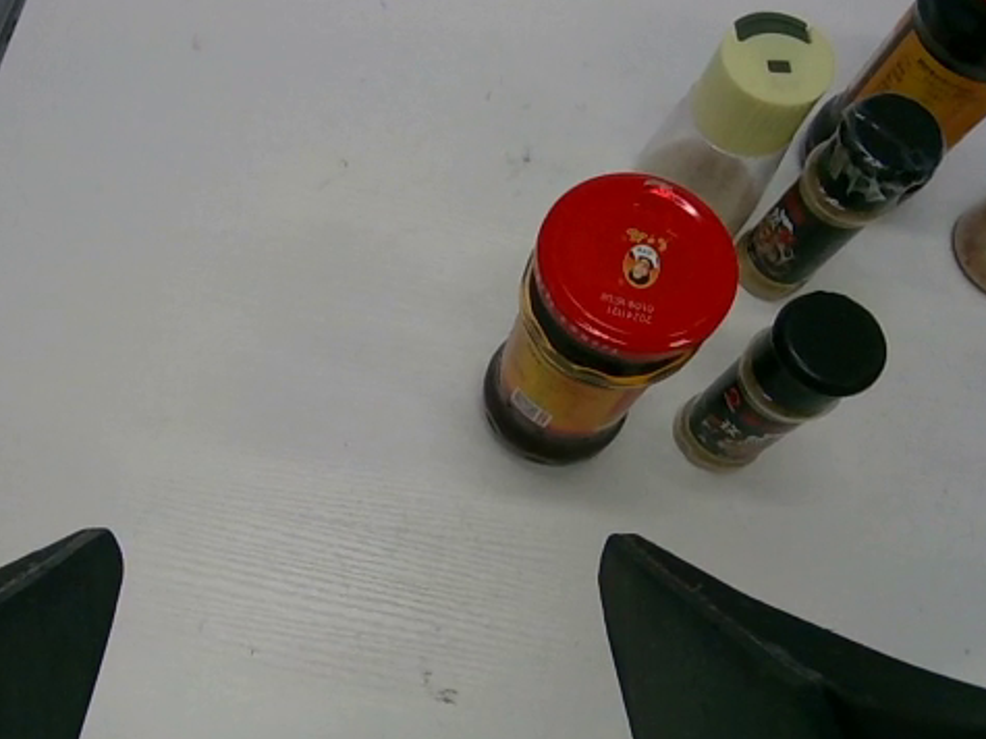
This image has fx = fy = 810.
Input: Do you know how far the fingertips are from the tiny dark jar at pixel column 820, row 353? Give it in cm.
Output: Approx. 21.0 centimeters.
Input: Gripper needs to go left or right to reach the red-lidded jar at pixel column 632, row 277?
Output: Right.
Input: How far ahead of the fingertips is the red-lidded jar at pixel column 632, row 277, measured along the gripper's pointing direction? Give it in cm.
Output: Approx. 12.0 centimeters.
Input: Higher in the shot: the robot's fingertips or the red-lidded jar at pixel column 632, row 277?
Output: The red-lidded jar at pixel column 632, row 277.
